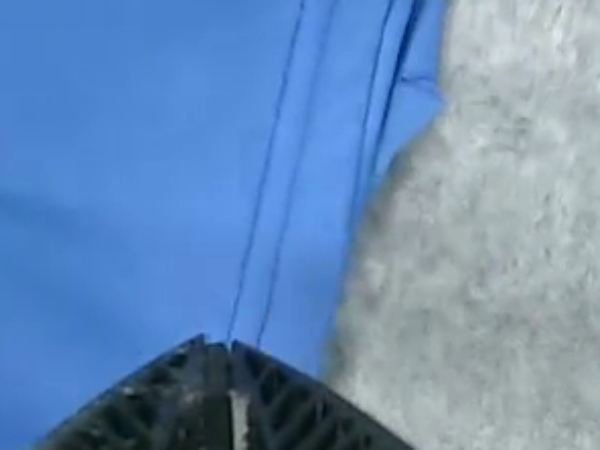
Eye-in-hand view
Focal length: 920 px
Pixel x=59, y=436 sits 10.6 cm from the camera.
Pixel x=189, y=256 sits 18.6 cm from the camera.
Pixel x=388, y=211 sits 19.4 cm from the camera.
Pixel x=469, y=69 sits 19.4 cm from the camera.
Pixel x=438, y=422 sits 20.0 cm from the camera.
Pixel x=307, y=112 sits 18.8 cm from the camera.
